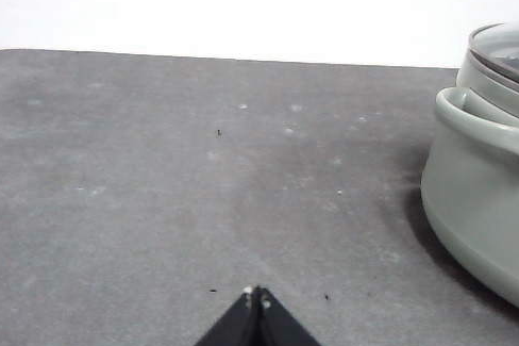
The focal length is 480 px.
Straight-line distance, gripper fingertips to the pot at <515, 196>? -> 21 cm
